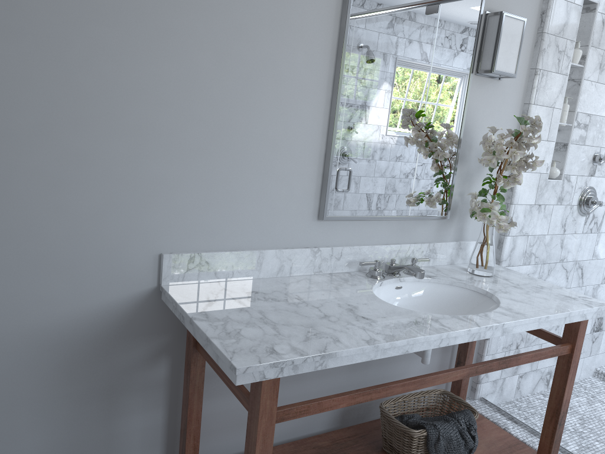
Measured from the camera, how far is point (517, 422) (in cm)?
261

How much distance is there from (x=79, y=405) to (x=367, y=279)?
3.70 ft

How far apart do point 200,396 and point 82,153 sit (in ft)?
2.99

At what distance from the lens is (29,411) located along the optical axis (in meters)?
1.65

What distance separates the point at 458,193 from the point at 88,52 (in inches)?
65.3

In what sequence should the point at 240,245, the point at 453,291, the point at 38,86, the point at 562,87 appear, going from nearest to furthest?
the point at 38,86 → the point at 240,245 → the point at 453,291 → the point at 562,87

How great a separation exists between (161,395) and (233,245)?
595mm

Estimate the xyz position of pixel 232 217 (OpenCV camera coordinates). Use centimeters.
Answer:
(-25, -3, 186)

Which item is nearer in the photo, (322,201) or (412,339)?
(412,339)

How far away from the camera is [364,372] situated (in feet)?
7.81

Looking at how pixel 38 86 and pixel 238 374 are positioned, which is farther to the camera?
pixel 38 86

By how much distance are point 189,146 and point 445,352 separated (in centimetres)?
168

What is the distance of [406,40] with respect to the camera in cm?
205

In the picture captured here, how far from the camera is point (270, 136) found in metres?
1.87

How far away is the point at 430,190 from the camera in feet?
7.53

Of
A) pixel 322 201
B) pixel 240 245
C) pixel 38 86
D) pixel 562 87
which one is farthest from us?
pixel 562 87

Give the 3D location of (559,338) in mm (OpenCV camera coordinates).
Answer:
(1067, 462, 2173)

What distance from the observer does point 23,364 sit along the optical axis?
1610mm

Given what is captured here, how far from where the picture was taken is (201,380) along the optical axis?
1.83m

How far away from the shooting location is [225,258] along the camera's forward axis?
1.86m

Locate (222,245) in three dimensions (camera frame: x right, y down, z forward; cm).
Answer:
(-29, 7, 187)

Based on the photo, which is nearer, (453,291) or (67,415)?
(67,415)

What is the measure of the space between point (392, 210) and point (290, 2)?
912mm
